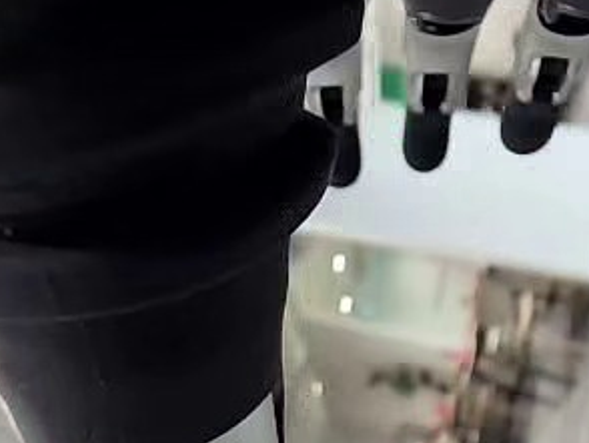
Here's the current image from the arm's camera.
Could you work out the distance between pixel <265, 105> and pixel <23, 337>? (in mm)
The distance is about 42 mm.

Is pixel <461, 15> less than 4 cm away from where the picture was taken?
Nope

